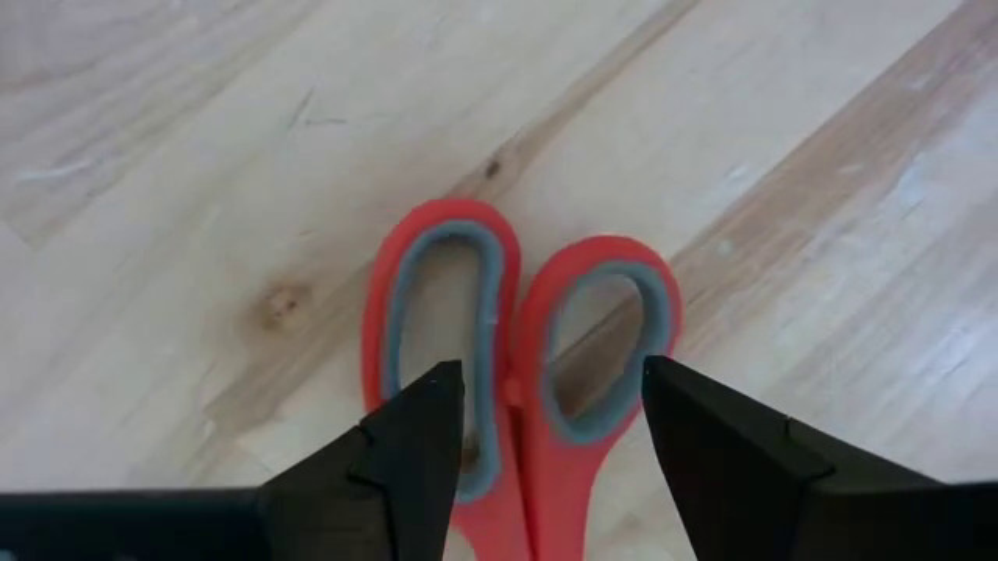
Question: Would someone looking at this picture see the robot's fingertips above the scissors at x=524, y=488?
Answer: Yes.

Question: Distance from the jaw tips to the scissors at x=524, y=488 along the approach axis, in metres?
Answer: Roughly 0.005 m ahead of the tips.

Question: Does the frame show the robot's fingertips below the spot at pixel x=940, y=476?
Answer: No.

